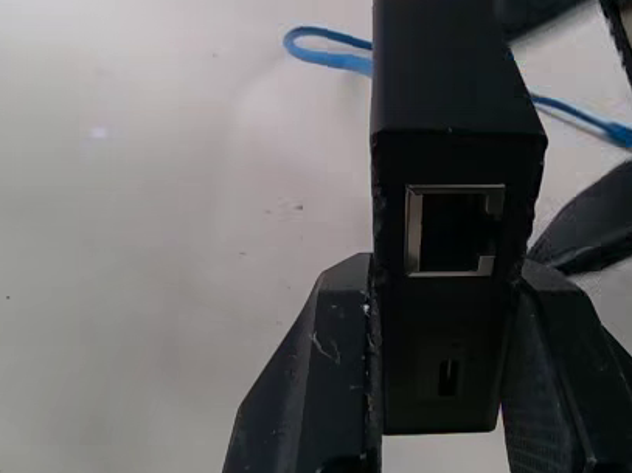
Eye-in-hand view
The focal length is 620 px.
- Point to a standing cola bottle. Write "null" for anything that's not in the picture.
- null
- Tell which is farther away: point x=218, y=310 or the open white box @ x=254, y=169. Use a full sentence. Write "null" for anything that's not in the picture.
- null
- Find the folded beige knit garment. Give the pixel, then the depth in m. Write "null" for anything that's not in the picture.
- null
